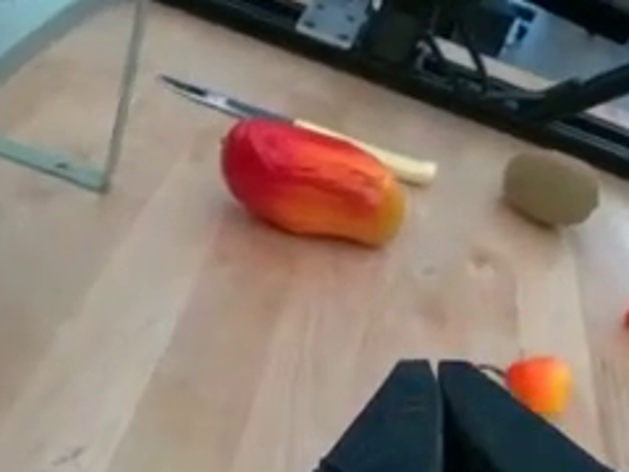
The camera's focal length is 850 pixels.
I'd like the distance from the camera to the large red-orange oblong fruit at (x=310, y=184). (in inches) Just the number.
19.4
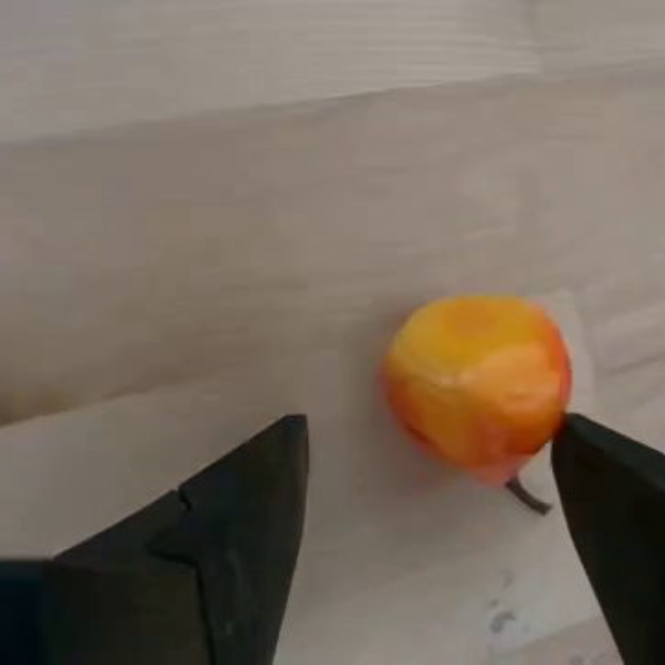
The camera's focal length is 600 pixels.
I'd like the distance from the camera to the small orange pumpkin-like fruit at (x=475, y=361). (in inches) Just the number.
3.6
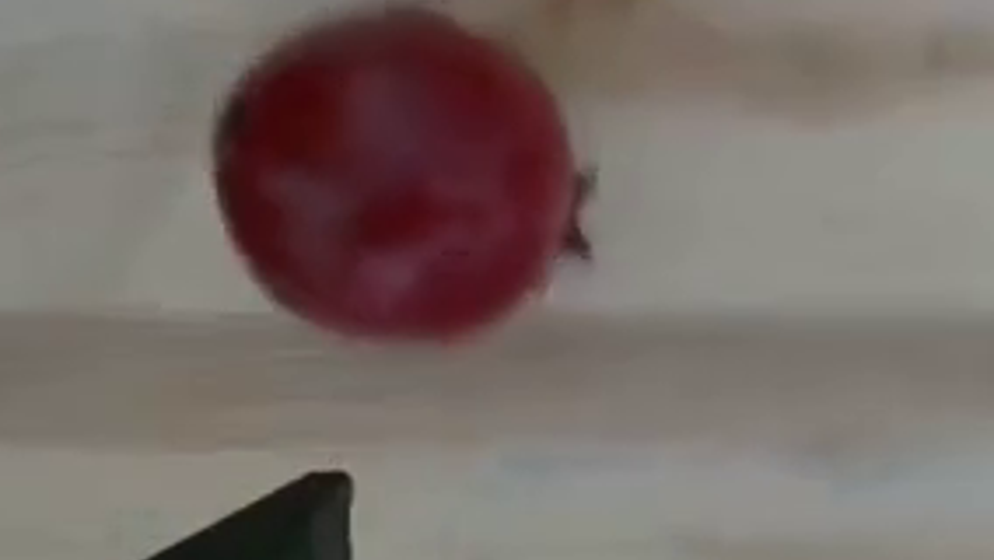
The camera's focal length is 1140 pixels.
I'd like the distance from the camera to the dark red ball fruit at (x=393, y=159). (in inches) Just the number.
5.8
